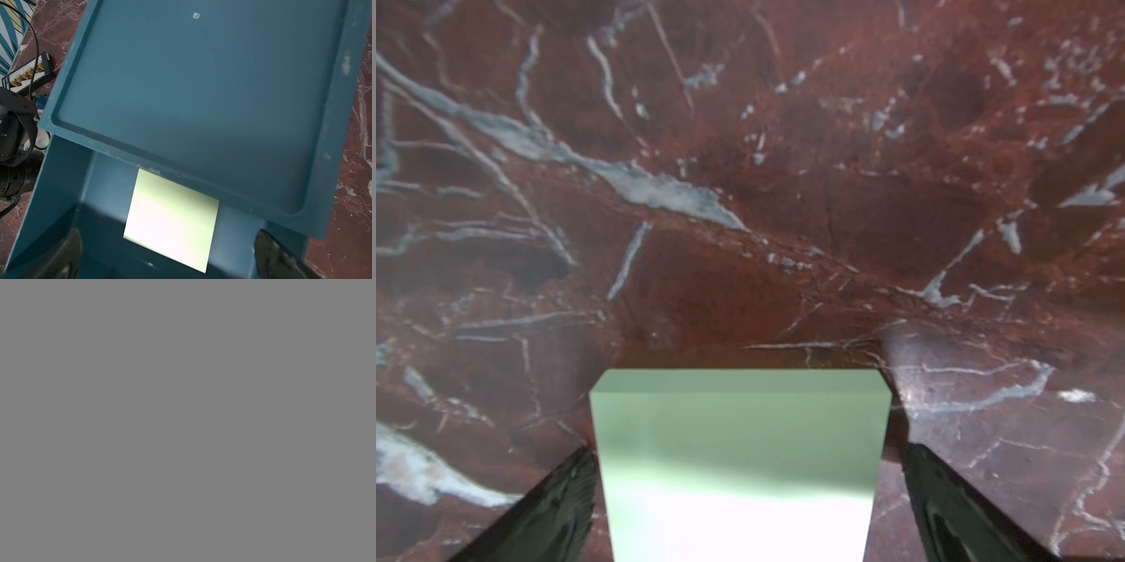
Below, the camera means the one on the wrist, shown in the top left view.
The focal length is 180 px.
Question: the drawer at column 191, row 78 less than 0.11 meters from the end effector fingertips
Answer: yes

